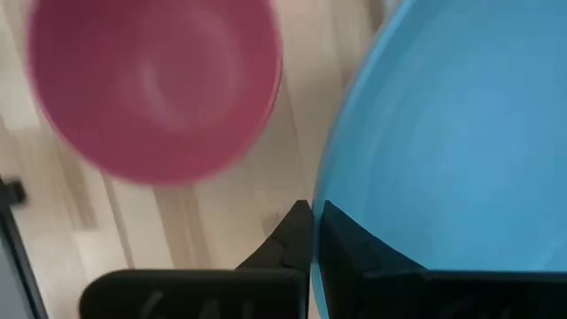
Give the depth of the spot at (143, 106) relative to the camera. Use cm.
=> That's 20.8 centimetres.
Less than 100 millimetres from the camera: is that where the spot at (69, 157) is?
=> no
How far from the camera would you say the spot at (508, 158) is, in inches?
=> It's 5.1 inches away.
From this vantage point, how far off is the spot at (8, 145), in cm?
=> Looks like 23.9 centimetres.
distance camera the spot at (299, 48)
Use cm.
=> It's 21.8 centimetres away.
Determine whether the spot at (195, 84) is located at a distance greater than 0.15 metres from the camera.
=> yes
